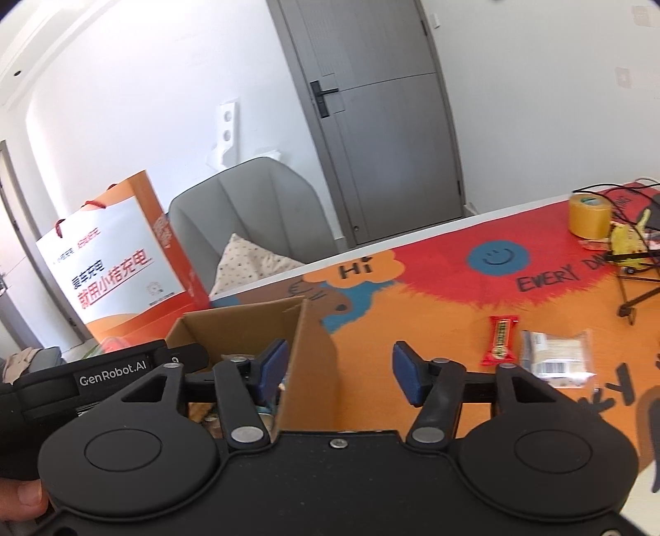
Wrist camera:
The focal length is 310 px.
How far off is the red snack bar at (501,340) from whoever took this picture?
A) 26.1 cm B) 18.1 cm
A) 26.1 cm
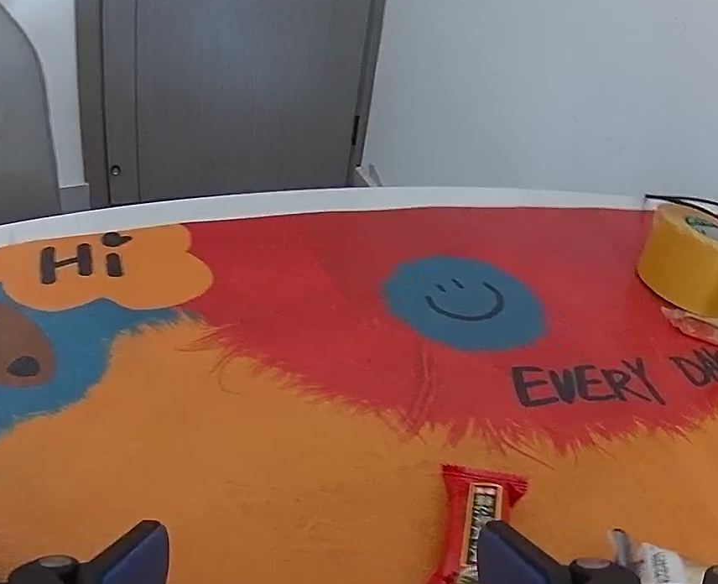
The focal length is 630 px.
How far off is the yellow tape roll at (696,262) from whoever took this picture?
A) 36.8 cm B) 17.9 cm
A) 36.8 cm
